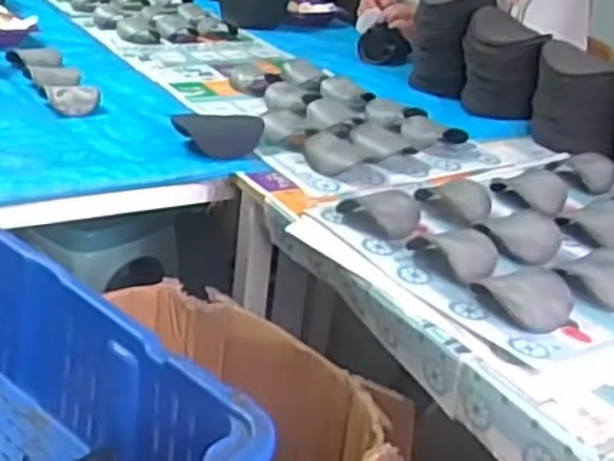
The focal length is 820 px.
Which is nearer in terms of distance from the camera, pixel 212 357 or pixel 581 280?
pixel 581 280

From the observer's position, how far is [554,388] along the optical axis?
825mm

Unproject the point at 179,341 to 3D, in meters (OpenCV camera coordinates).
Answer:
(-0.191, 0.164, 1.235)

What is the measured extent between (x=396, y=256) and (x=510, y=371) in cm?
23.2

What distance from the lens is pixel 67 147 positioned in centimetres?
123.1

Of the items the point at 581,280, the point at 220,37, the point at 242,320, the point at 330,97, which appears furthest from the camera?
the point at 220,37

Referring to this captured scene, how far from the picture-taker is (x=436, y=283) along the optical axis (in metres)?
0.980

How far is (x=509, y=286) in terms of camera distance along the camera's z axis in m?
0.915

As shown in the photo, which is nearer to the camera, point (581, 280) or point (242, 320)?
point (581, 280)

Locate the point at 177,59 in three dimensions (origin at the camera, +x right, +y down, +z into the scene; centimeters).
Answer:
(-28.3, -37.6, 176.2)

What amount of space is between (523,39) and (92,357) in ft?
3.732

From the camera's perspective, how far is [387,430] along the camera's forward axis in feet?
3.411

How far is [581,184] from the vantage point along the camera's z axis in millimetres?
1337

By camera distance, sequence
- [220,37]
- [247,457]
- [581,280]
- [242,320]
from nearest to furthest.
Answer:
[247,457]
[581,280]
[242,320]
[220,37]

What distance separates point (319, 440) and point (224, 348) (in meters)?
0.182

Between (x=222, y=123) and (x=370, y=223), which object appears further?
(x=222, y=123)

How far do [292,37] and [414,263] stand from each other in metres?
1.169

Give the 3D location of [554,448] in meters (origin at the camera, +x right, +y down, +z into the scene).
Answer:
(0.215, 0.189, 0.778)

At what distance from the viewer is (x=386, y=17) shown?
195.9 cm

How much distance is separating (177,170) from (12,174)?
0.238 metres

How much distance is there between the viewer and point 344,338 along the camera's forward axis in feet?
4.777

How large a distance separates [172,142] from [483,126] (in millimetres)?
671

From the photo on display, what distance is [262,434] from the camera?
0.678 meters
